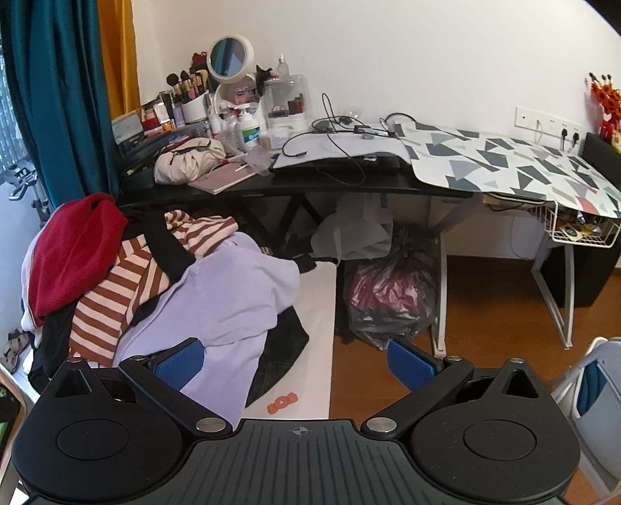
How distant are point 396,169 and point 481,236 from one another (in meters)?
0.987

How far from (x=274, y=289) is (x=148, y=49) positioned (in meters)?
1.302

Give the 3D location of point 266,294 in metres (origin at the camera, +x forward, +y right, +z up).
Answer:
(0.573, -0.064, -0.048)

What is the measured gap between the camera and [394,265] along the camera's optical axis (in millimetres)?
1139

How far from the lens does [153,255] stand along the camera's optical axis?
518 mm

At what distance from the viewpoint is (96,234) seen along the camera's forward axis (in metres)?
0.495

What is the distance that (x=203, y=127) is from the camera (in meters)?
1.015

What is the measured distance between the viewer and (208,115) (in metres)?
1.008

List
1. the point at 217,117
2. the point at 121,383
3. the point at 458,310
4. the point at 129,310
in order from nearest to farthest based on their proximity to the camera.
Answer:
the point at 121,383 < the point at 129,310 < the point at 217,117 < the point at 458,310

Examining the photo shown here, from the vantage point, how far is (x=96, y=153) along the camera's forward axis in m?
0.759

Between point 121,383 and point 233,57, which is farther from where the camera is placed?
point 233,57

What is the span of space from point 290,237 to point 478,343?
39.01 inches

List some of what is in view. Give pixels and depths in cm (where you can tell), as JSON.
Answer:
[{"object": "round mirror", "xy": [229, 58]}, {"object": "black desk", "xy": [311, 186], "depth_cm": 71.5}, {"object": "patterned sheet", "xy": [516, 162], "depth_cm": 74.5}, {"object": "dark plastic bag", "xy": [388, 299], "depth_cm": 106.9}]

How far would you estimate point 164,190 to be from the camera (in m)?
0.877

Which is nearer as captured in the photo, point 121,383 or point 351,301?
point 121,383

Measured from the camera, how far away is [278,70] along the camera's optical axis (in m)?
0.934

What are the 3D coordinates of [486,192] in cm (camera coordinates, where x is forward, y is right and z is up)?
(59.8, 47.0, 19.5)

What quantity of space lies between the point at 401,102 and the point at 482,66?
456 mm
